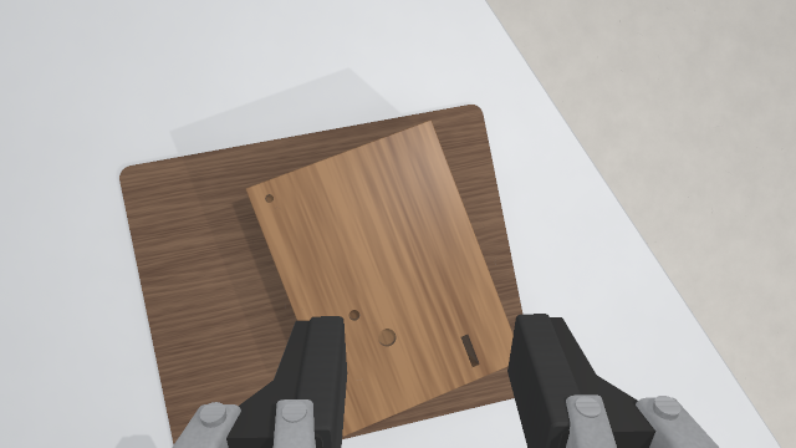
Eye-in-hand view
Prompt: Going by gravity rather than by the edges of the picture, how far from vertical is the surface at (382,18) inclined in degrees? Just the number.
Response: 90

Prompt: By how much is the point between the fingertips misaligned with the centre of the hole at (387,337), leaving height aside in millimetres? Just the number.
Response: 43

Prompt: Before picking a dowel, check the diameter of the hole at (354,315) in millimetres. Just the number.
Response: 7

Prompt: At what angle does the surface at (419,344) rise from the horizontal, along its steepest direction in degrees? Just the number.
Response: 0

